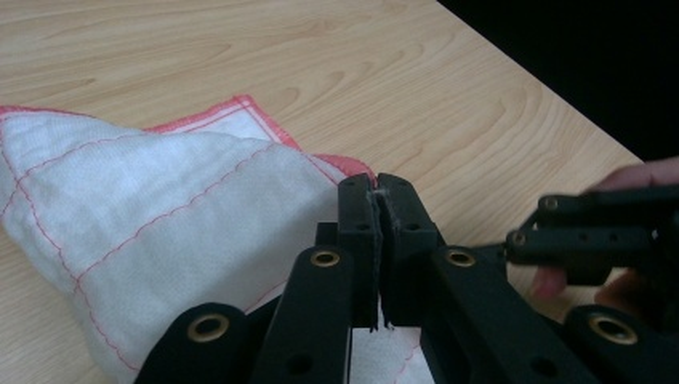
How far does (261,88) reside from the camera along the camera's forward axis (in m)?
0.254

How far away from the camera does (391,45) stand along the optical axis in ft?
1.113

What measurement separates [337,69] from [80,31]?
0.604 ft

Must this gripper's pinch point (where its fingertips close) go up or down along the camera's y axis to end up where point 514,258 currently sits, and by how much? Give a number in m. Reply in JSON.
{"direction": "down", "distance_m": 0.022}

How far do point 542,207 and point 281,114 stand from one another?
0.171m

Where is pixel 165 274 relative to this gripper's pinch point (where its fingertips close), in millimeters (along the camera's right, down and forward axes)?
(-79, 25, 24)

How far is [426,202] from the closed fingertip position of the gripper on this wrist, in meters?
0.134

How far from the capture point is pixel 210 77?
0.246m

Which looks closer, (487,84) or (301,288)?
(301,288)

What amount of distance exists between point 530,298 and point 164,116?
0.257 metres

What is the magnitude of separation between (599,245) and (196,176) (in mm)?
179

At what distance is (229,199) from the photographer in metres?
0.165

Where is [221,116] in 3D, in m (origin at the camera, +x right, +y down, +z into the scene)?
(-0.077, -0.050, 0.227)

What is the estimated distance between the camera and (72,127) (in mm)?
164

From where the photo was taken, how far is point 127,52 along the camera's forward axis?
0.237 meters

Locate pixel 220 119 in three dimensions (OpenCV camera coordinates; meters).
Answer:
(-0.078, -0.048, 0.225)

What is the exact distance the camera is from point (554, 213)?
0.152 meters

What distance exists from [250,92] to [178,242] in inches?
5.41

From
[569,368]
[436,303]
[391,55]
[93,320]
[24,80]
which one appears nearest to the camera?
[569,368]

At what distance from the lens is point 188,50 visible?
0.255m

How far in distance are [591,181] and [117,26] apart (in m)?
0.405

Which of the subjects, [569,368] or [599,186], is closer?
[569,368]

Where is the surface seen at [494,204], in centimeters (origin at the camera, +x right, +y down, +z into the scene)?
(11.4, 0.9, 25.6)

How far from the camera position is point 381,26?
1.164 ft

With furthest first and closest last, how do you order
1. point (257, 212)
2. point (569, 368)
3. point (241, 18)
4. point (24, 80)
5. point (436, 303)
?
point (241, 18) → point (24, 80) → point (257, 212) → point (436, 303) → point (569, 368)

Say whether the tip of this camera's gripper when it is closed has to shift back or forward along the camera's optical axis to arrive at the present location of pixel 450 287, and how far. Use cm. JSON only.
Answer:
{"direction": "back", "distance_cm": 5.0}

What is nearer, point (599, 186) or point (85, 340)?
point (85, 340)
